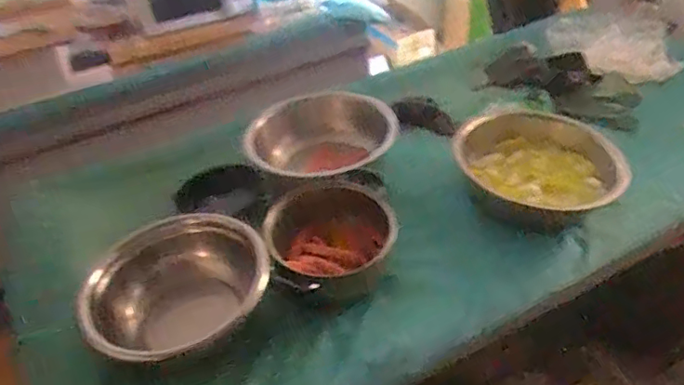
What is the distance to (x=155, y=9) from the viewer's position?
2.283 metres

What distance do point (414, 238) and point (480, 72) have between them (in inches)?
29.43

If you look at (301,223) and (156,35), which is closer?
(301,223)

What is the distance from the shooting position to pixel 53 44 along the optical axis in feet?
6.361

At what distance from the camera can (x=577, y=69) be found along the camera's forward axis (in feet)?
5.186

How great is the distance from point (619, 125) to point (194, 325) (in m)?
1.132

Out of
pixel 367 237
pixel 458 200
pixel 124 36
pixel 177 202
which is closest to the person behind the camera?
pixel 367 237

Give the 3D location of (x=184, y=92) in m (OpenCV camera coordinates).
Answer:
(-0.611, -0.388, 2.176)

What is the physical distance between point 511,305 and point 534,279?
69mm

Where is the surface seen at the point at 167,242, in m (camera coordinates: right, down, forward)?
(-0.326, 0.093, 1.049)

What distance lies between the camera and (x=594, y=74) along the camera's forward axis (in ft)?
5.122

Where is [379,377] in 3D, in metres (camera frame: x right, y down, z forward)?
(0.063, 0.309, 0.939)

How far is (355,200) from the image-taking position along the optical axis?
1.097 meters

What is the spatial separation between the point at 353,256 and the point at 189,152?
55.9 cm

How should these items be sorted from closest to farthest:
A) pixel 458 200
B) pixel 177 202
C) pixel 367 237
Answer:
pixel 367 237 < pixel 458 200 < pixel 177 202

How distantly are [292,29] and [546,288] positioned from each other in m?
1.456

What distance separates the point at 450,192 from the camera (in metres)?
1.189

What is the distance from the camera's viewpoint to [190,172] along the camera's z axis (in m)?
1.355

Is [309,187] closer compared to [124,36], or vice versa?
[309,187]

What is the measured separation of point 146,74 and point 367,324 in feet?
5.033

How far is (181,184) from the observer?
135.5 centimetres

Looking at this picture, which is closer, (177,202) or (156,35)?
(177,202)

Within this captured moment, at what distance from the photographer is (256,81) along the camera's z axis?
7.462 ft
